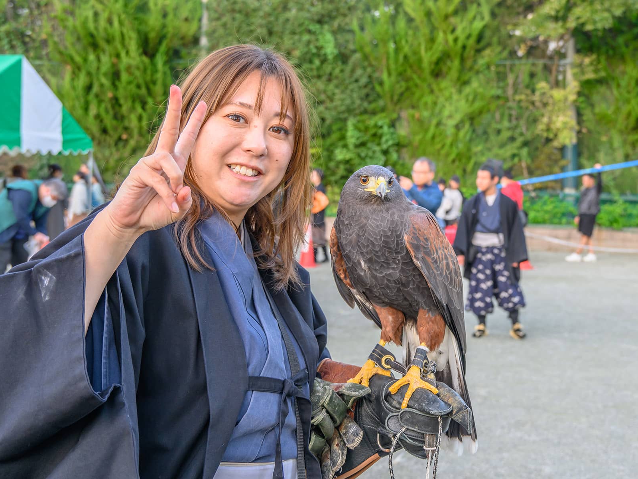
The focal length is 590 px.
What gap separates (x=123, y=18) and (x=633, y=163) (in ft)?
46.4

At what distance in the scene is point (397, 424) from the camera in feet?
6.58

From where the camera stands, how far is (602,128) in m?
16.3

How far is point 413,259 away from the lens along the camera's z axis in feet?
7.80

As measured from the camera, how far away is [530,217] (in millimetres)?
15539

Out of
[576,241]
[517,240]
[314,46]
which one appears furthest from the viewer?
[314,46]

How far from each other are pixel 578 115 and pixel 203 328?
17505 mm

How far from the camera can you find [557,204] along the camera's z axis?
50.6ft

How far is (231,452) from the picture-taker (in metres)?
1.42

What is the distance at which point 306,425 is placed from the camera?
1.61m

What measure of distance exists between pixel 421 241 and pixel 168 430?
136cm

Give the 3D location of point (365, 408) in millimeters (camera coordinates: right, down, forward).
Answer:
(165, 601, 2115)

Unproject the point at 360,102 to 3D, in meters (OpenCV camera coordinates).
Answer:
(1.23, -4.03, 17.52)

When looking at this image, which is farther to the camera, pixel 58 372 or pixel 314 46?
pixel 314 46

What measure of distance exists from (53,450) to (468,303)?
19.6 ft

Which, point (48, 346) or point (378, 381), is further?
point (378, 381)

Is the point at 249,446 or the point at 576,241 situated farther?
the point at 576,241

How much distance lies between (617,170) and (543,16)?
4.52m

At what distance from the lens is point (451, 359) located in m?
2.72

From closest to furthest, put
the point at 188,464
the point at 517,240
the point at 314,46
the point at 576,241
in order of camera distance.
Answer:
the point at 188,464, the point at 517,240, the point at 576,241, the point at 314,46

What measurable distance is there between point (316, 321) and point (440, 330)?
2.21ft

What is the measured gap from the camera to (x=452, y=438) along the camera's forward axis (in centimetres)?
226

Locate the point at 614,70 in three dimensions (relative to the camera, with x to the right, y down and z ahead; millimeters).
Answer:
(8038, -4585, 16172)
